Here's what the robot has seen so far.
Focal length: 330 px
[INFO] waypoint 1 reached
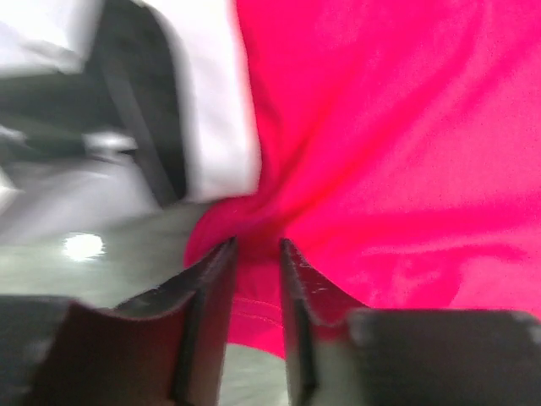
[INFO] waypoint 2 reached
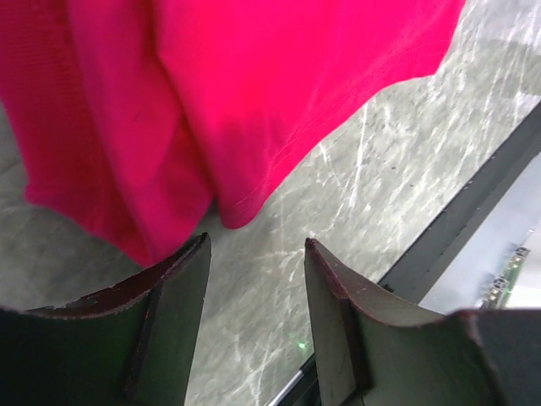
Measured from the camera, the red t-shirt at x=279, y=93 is 124 millimeters away.
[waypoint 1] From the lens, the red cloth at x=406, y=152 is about 155 millimeters away.
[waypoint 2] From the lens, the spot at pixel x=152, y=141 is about 101 millimeters away.
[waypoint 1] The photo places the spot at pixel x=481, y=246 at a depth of 185 millimeters.
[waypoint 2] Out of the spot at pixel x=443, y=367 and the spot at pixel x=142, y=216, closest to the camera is the spot at pixel x=443, y=367.
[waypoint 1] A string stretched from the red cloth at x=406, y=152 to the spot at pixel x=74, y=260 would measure 152 millimeters.
